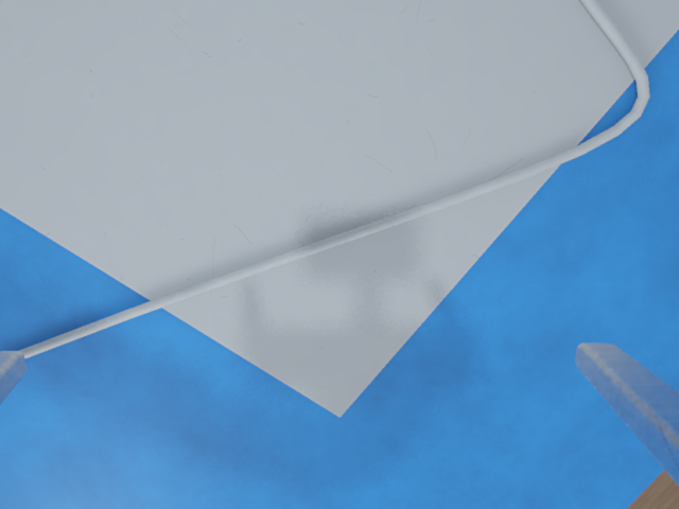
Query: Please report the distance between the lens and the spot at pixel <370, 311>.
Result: Maybe 0.426 m.
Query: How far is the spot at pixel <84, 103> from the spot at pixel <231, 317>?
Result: About 0.172 m apart.
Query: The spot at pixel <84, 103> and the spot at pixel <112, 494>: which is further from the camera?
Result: the spot at pixel <112, 494>
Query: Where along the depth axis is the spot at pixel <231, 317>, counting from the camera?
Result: 0.415 m or so.
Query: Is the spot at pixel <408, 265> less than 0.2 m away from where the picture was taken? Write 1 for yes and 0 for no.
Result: 0
